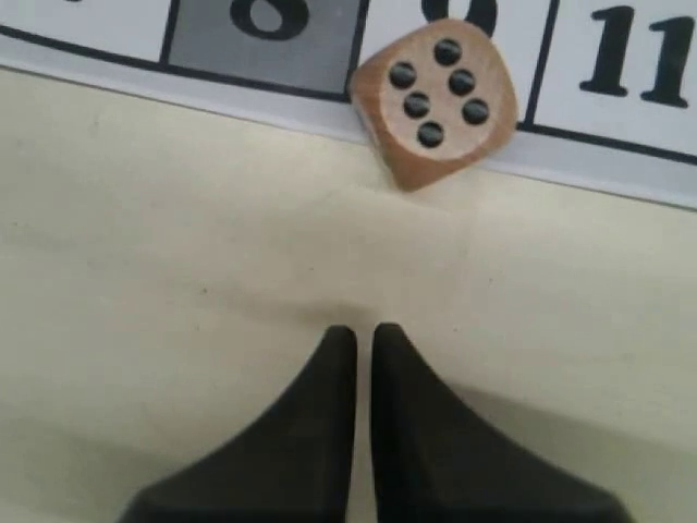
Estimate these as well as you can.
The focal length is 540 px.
camera-to-spot at 278,150 distance:
0.13 metres
the spot at 553,35 depth (from camera):
0.13 metres
viewer distance to the spot at 206,193:
0.13 metres
distance camera to the spot at 100,426:
0.13 metres
camera depth of the spot at 137,28:
0.13 metres
3D distance between the spot at 100,97 and the spot at 100,426:
0.08 metres
